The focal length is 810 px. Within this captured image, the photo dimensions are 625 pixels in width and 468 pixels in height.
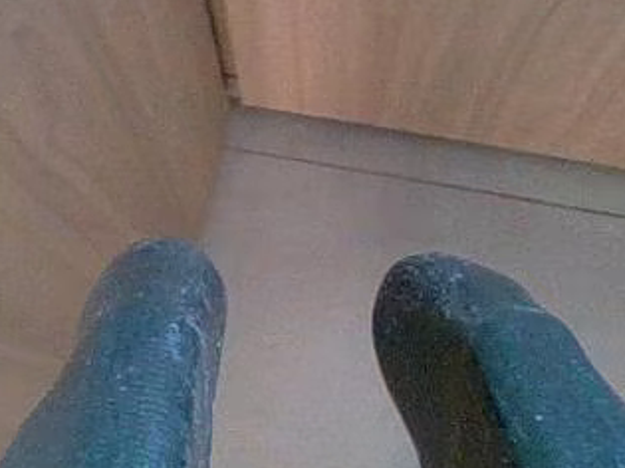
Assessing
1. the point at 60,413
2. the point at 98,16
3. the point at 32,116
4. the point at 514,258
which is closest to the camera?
the point at 60,413

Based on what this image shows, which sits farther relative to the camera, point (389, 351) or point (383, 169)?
point (383, 169)

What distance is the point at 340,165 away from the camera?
0.719 meters

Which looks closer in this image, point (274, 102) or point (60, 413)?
point (60, 413)

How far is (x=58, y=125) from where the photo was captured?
35.1cm

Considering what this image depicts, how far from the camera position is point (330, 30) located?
577 mm

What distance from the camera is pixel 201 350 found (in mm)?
75

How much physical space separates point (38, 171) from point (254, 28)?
0.294m

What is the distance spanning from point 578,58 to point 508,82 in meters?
0.058

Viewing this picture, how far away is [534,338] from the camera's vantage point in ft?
0.241

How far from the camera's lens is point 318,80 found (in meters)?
0.656

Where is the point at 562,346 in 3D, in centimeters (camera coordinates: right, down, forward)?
(2.2, 1.0, 7.4)

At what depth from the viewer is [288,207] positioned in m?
0.711

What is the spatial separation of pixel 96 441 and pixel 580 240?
692mm

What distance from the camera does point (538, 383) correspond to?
6.8cm

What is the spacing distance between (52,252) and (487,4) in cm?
30.9

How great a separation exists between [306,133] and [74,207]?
1.202ft

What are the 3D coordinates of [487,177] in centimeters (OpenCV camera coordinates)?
(15.1, -4.9, 71.7)

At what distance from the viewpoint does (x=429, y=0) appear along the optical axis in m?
0.519

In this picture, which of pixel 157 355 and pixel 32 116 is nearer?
pixel 157 355

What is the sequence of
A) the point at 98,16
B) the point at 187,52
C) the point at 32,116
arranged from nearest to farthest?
the point at 32,116
the point at 98,16
the point at 187,52

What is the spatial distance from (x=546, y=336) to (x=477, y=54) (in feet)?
1.702

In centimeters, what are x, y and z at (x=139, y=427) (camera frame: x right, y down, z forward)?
(-1.3, 1.5, 6.1)
